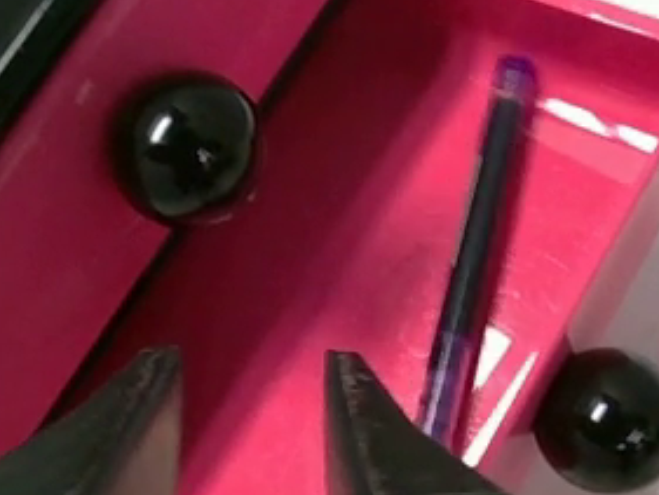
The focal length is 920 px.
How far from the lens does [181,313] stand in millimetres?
245

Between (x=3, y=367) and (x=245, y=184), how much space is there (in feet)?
0.198

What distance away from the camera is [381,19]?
25.6 centimetres

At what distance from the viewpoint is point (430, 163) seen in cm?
24.9

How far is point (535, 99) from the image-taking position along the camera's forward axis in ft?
0.803

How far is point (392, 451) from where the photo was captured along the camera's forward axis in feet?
0.323

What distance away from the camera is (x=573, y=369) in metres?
0.192

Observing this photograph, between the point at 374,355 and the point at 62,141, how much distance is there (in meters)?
0.102

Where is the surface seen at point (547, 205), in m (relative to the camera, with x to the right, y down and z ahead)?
(0.054, -0.010, 0.233)

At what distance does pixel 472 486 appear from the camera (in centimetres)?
9.0

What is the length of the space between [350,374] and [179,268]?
128 millimetres

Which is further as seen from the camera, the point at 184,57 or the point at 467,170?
the point at 467,170

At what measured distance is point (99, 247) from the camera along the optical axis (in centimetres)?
18.6

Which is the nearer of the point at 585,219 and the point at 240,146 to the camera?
the point at 240,146

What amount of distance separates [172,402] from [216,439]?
0.383ft

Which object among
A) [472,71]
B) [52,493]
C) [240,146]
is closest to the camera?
[52,493]

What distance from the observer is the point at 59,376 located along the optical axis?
19.2cm

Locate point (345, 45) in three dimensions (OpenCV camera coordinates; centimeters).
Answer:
(0.4, -5.6, 25.8)

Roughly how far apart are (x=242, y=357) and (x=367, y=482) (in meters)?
0.154

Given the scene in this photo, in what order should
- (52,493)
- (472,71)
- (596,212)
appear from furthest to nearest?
(472,71) > (596,212) > (52,493)

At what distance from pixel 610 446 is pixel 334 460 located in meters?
0.108

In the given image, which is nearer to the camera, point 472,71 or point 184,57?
point 184,57

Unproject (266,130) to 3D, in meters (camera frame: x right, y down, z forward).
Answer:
(-0.018, -0.032, 0.255)
